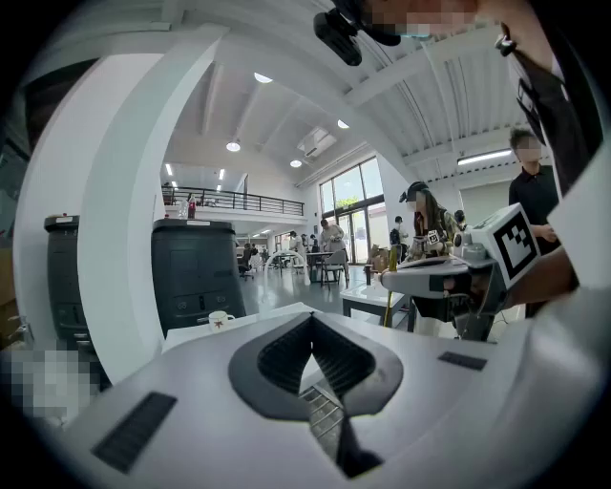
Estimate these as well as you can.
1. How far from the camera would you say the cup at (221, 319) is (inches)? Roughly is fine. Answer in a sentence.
The cup at (221, 319) is at a depth of 19 in.
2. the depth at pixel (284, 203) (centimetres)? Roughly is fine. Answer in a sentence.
Along the camera's viewing axis, pixel (284, 203) is 652 cm out.
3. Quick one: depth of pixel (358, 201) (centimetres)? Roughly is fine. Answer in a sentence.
Pixel (358, 201) is at a depth of 528 cm.
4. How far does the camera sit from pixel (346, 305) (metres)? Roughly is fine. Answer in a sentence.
Pixel (346, 305) is at a depth of 1.04 m.
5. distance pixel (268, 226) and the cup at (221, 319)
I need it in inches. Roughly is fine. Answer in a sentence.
The distance from pixel (268, 226) to the cup at (221, 319) is 237 in.
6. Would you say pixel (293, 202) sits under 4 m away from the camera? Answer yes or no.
no
